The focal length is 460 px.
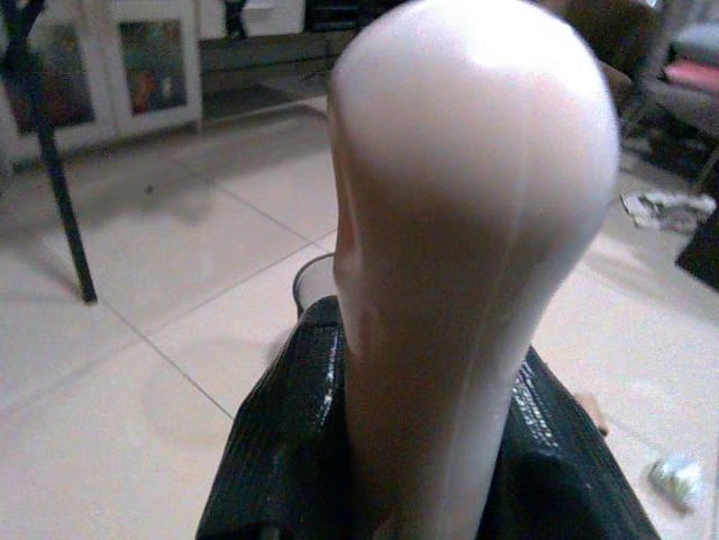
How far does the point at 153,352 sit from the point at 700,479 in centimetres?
106.7

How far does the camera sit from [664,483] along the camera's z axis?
816 millimetres

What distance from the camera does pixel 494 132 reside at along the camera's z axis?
50 mm

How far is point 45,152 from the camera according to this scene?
794 mm

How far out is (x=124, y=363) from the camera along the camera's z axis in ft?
2.878

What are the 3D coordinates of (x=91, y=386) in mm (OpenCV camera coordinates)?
(-497, 213, 835)

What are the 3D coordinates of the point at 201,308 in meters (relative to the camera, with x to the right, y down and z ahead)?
(-0.357, 0.086, 1.012)

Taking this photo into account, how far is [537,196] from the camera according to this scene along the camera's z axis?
0.052 m

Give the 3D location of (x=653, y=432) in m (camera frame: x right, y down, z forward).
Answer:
(0.581, 0.325, 0.912)

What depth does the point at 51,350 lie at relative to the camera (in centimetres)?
87.7

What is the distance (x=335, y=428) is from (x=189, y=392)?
0.879m

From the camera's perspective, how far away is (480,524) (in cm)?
6.2

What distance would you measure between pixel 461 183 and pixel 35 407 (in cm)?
97.4

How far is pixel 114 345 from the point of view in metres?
0.905

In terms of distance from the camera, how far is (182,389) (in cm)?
85.0

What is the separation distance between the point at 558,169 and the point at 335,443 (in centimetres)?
4.2
